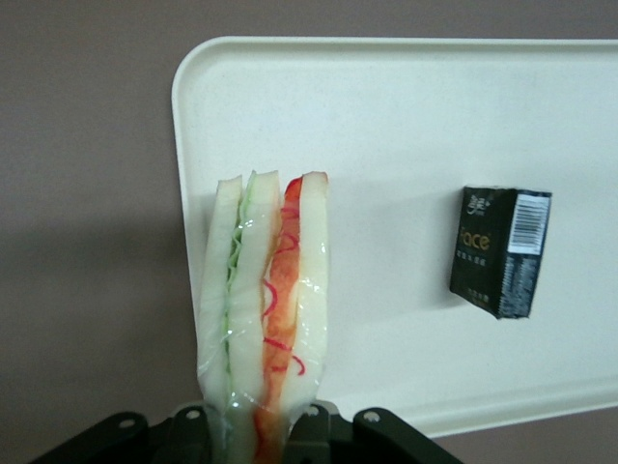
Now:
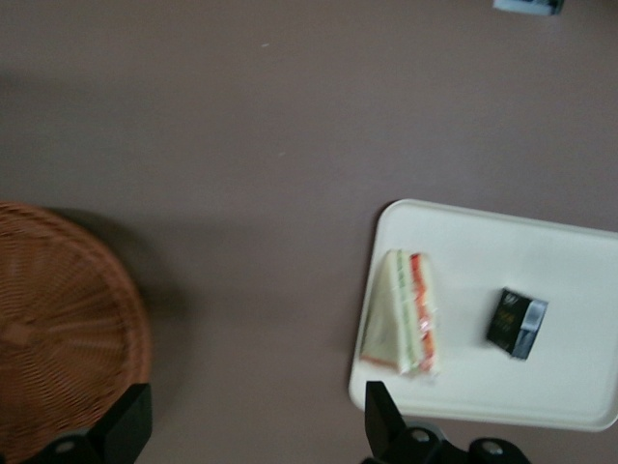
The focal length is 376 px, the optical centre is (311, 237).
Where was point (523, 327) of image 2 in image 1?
[512, 252]
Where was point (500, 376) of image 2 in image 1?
[488, 348]
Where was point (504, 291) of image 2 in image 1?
[466, 192]
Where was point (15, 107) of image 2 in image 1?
out of view
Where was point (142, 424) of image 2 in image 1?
on the gripper
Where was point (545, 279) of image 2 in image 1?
[537, 157]
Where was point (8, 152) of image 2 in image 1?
out of view
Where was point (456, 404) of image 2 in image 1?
[419, 414]
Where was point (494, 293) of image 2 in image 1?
[449, 200]
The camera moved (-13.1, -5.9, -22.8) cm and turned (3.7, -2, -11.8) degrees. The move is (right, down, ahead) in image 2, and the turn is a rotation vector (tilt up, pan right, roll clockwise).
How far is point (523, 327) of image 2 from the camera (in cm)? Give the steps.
Match in image 1: (512, 252)
Lens distortion: small
Without the rotation = (512, 252) rotated by (-3.7, 2, 11.8) degrees = (521, 320)
Shift in y = 320 - 327 = -7 px, too small to triangulate
Depth ≈ 42.8 cm
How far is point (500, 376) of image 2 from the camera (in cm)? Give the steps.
Match in image 1: (488, 348)
Lens distortion: small
Without the rotation = (488, 348) rotated by (-3.7, 2, 11.8) degrees = (479, 414)
Shift in y = 414 - 376 = 38 px
Pixels from centre = 414 - 237 = 177 px
Depth = (focal length * move down - pixels from centre * move ahead) / shift = (376 * (-5.9) - 177 * (-22.8)) / 38 = (-2218.4 - (-4035.6)) / 38 = 1817.2 / 38 = 47.8 cm
